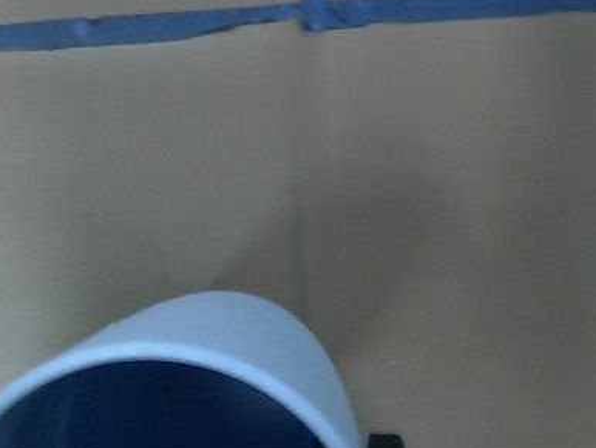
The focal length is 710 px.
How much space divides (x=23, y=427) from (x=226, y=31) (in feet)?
0.455

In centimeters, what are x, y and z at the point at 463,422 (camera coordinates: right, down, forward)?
(5.6, 6.7, 24.2)

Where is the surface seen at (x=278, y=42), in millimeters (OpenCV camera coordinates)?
(-6, -61, 239)

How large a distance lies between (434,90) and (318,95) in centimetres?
3.9

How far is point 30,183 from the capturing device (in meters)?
0.241

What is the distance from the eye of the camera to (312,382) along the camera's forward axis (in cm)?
16.4

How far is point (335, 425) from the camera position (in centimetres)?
13.9

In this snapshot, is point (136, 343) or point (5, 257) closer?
point (136, 343)

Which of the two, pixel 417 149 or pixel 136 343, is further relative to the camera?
pixel 417 149

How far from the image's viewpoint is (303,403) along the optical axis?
0.454 feet

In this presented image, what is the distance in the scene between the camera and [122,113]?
240 mm

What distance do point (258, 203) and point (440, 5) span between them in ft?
0.298

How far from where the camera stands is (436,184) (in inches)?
9.46

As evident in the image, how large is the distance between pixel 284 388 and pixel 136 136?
12.9cm

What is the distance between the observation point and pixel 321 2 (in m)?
0.239

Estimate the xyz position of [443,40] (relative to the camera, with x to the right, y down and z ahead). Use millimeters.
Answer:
(49, -62, 239)

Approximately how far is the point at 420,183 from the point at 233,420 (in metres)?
0.099

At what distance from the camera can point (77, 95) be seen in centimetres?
24.0

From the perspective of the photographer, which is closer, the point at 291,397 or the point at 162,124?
the point at 291,397

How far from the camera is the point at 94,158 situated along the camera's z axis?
0.789ft

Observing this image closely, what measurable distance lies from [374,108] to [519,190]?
5.7 cm
